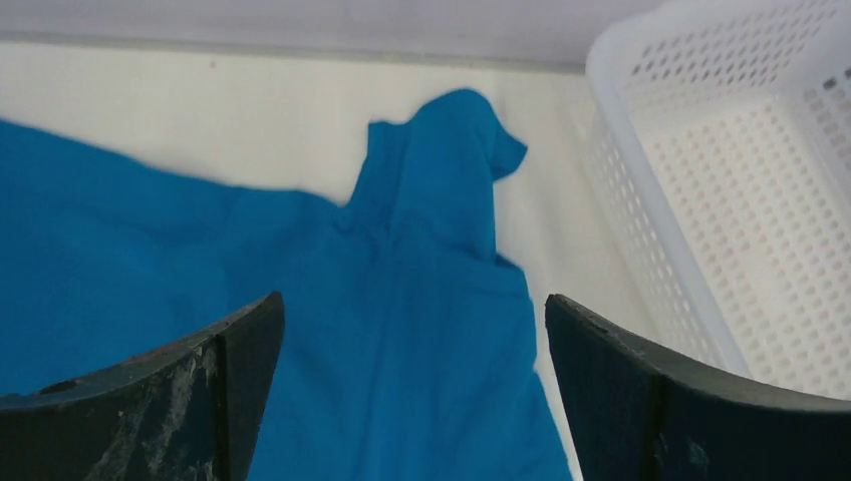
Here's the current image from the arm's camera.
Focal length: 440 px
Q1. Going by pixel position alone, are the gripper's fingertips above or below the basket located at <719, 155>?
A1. Below

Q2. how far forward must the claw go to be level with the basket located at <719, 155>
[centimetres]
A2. 19.2 cm

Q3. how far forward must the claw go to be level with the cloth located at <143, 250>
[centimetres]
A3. 10.0 cm

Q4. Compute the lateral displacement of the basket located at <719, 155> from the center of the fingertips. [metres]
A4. 0.237 m right

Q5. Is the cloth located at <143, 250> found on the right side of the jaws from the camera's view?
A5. No

